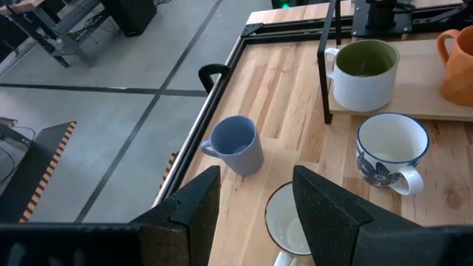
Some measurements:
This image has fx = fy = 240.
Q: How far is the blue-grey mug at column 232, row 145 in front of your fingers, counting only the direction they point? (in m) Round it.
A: around 0.35 m
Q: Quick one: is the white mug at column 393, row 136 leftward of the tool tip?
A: nope
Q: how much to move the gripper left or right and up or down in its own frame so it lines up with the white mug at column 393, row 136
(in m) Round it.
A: right 0.22 m, then down 0.07 m
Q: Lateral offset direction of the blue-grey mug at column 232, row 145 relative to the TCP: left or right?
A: left
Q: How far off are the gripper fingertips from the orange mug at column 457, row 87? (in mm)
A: around 427 mm
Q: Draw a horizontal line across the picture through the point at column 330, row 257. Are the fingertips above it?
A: yep
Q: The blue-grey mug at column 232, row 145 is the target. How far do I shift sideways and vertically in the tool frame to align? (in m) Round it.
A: left 0.02 m, then down 0.13 m
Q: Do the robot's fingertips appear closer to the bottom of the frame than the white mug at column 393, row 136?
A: yep
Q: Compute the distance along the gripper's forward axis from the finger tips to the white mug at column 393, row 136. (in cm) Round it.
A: around 24 cm
